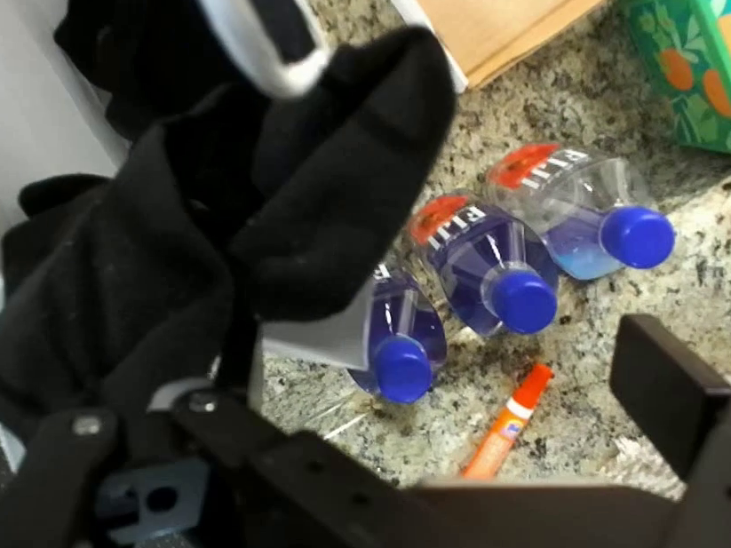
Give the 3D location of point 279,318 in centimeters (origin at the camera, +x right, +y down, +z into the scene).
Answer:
(-2.0, 1.0, 14.9)

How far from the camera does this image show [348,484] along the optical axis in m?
0.09

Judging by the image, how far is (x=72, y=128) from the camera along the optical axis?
35.8cm

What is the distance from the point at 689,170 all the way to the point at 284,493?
49.1cm

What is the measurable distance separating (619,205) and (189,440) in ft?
1.04

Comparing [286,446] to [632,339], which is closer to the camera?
[286,446]

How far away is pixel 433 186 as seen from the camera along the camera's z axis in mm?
505

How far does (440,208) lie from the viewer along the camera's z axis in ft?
1.52

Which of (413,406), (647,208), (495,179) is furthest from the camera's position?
(495,179)

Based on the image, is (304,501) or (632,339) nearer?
(304,501)

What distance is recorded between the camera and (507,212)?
0.43m

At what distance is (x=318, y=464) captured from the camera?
91 millimetres

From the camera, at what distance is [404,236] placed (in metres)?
0.51

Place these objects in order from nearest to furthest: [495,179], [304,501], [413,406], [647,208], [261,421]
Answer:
[304,501] < [261,421] < [647,208] < [413,406] < [495,179]

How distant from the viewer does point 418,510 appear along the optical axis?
8.1cm

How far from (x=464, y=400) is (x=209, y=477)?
334 mm

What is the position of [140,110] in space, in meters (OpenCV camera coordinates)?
(-0.146, -0.106, 0.414)

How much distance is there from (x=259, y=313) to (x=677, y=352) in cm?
8.9

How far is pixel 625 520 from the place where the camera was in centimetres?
9.2

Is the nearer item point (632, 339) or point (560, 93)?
point (632, 339)

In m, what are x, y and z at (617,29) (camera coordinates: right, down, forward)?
(0.182, -0.177, 0.487)

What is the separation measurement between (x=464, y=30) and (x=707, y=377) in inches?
15.29

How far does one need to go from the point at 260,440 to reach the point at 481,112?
1.416ft
